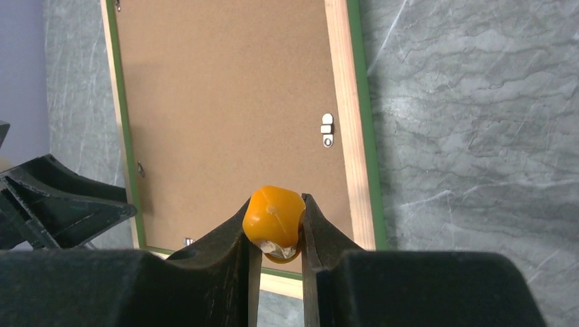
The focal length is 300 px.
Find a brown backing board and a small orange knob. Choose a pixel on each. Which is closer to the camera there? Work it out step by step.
Brown backing board: pixel (228, 59), depth ≈ 26.0 cm
Small orange knob: pixel (276, 208), depth ≈ 9.8 cm
Compare the depths: 9.8 < 26.0
Closer: small orange knob
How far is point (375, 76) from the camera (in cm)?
19.5
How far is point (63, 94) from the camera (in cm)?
55.0
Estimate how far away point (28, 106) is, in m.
0.603
